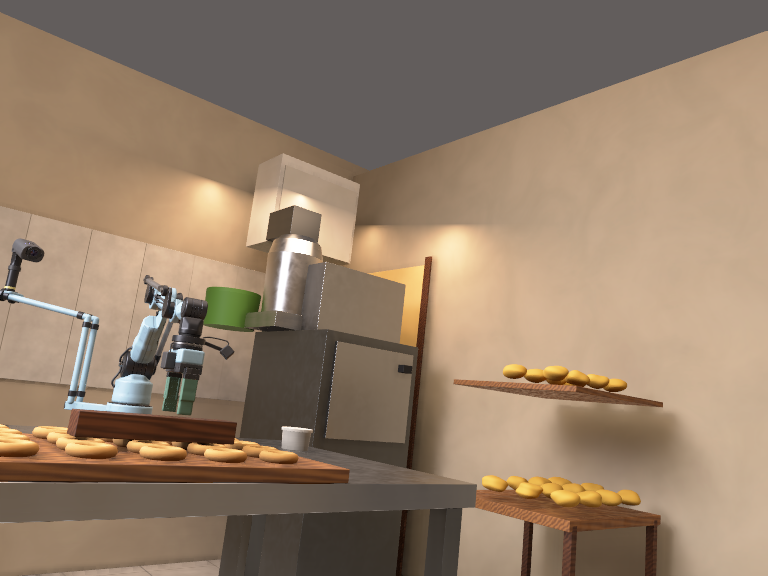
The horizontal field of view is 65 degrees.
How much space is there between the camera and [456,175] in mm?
3698

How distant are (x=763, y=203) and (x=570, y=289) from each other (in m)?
0.88

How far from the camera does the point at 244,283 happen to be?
3.90 metres

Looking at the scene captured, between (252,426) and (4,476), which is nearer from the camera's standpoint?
(4,476)

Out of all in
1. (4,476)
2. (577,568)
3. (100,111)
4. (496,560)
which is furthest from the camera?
(100,111)

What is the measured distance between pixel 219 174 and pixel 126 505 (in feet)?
10.16

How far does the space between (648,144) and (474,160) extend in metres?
1.08

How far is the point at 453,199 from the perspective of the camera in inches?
144.63

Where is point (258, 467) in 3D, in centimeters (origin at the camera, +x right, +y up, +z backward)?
(-25.0, -35.7, -119.5)

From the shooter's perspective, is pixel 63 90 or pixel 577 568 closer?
pixel 577 568

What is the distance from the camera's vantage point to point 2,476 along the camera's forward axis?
91.6 centimetres

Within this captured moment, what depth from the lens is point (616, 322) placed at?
2698mm

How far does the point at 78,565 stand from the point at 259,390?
1316 millimetres

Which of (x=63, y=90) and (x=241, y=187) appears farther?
(x=241, y=187)

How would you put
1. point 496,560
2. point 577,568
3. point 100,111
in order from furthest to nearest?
point 100,111 > point 496,560 > point 577,568

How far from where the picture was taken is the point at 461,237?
11.657ft

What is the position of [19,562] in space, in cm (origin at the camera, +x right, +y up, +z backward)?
(-181.6, -136.8, -299.4)

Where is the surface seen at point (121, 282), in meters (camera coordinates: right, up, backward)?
(-1.486, 0.031, -3.401)

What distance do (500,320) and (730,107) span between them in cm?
142.2

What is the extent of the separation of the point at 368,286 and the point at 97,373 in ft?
5.12

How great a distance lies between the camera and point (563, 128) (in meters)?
3.15

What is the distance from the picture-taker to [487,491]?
2418 millimetres

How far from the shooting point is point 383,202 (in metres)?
4.21
